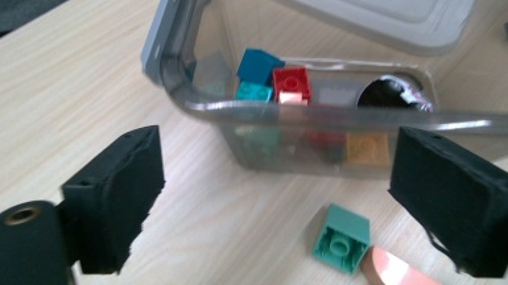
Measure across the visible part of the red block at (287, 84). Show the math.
Physical size ≈ 3.3 cm
Endpoints: (273, 84), (309, 84)
Size in pixels = 309 − 273 = 36 px
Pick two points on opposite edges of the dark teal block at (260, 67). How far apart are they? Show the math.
Physical size ≈ 2.8 cm
Endpoints: (255, 82), (266, 53)
Size in pixels = √((266 − 255)² + (82 − 53)²) = 31 px
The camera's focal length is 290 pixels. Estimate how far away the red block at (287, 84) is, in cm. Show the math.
Distance = focal length × physical size ÷ size in pixels = 290 × 3.3 ÷ 36 = 26.6 cm
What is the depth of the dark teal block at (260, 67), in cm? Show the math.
Distance = focal length × physical size ÷ size in pixels = 290 × 2.8 ÷ 31 = 26.2 cm
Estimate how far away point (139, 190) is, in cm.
7.8
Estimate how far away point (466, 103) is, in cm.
27.5
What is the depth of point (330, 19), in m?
0.333
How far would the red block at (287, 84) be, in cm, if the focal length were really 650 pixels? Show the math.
Distance = focal length × physical size ÷ size in pixels = 650 × 3.3 ÷ 36 = 59.6 cm
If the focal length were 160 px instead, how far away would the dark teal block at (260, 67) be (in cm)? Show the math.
Distance = focal length × physical size ÷ size in pixels = 160 × 2.8 ÷ 31 = 14.5 cm
